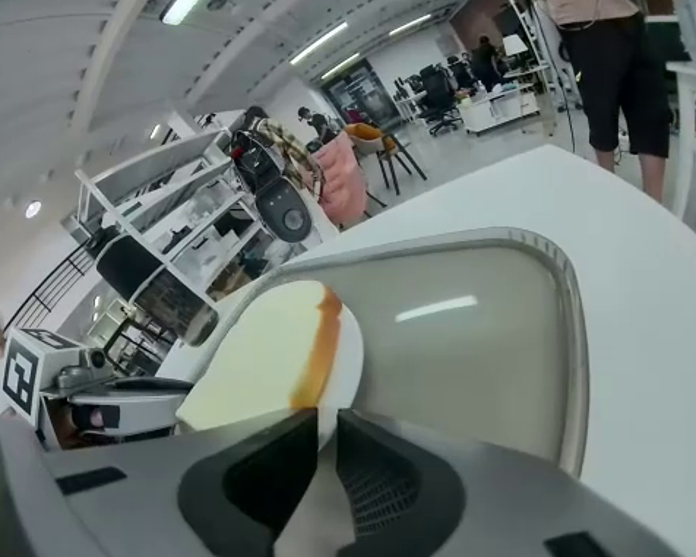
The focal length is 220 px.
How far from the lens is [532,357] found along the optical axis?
84mm

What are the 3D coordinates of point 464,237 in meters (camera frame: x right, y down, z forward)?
(0.089, -0.033, 0.162)

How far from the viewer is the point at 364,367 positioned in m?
0.129

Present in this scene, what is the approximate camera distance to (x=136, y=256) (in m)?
0.266

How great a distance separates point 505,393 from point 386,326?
8.3 cm

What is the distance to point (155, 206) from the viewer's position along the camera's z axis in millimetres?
1495

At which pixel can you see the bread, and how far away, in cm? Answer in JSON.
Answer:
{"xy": [261, 355], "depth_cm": 12.7}

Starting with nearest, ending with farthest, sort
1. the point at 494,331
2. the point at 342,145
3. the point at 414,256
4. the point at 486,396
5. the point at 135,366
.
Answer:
the point at 486,396
the point at 494,331
the point at 414,256
the point at 342,145
the point at 135,366

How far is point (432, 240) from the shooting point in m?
0.179

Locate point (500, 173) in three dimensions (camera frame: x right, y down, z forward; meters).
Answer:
(0.171, -0.120, 0.215)

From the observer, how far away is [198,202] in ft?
6.643

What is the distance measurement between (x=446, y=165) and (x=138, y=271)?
2.866m

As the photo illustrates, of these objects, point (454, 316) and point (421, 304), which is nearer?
point (454, 316)

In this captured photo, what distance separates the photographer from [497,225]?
0.512ft

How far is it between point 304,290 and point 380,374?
73 mm

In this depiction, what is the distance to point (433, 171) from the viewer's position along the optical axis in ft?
7.944

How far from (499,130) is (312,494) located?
141.91 inches

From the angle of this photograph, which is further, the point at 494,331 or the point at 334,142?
the point at 334,142
